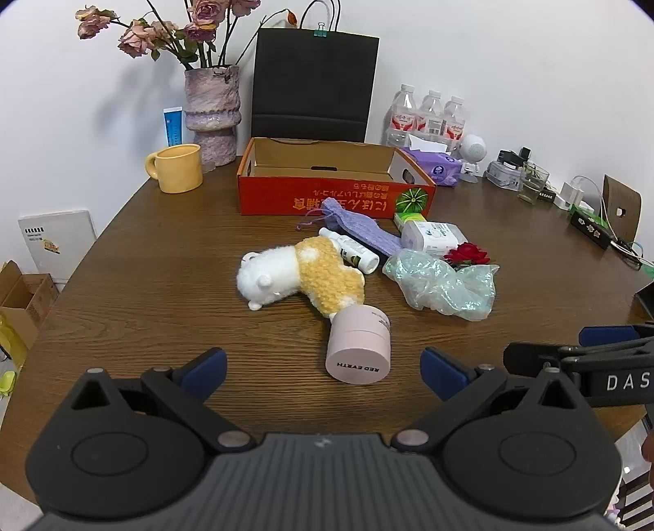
* **farther from viewpoint pixel column 436, row 157 vs pixel column 357, row 291:** pixel column 436, row 157
* **pixel column 380, row 81 z distance from camera:** 64.3 centimeters
* **pixel column 219, row 402 range from camera:** 23.3 centimeters
* **pixel column 153, row 324 depth:** 28.9 centimeters
* **range to pixel column 340, row 89:** 55.1 centimeters
* **lens-to-pixel column 350, row 360 distance:** 23.9 centimeters
